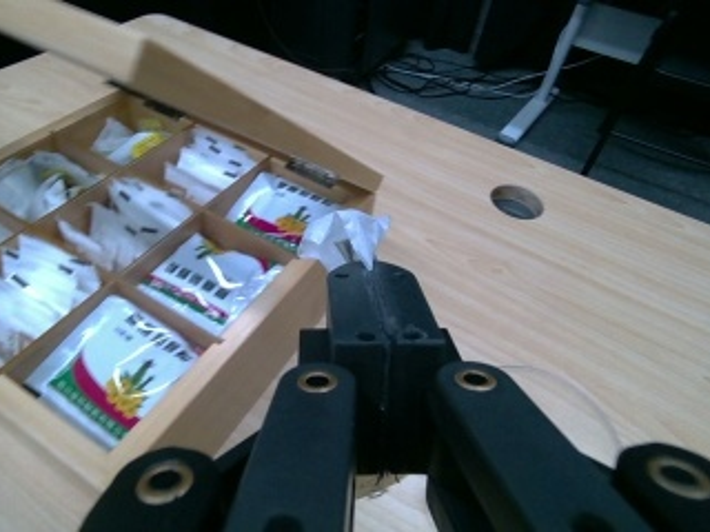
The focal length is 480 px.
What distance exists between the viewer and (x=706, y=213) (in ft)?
5.25

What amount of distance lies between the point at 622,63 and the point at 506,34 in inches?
17.83

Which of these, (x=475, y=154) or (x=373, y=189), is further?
(x=475, y=154)

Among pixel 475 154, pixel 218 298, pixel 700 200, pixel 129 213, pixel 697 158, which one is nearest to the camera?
pixel 218 298

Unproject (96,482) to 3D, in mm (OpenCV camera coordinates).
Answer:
(-102, 85, 182)

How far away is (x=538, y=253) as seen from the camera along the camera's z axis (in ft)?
1.35

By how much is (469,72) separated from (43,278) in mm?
2123

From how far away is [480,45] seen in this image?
2068 mm

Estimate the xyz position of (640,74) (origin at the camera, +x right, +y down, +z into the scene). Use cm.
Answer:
(78.9, -53.3, 137.9)

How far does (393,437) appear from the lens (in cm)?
8.2

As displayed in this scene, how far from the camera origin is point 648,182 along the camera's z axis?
1679mm

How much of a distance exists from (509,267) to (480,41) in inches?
77.09

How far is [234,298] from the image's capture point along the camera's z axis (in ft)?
0.84

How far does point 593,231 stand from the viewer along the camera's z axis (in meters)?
0.44

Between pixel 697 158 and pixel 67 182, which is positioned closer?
pixel 67 182

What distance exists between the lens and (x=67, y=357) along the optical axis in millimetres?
226

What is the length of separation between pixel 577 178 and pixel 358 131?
8.89 inches

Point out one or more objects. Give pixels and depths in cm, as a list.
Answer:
- box wall [225, 389]: 23.8 cm
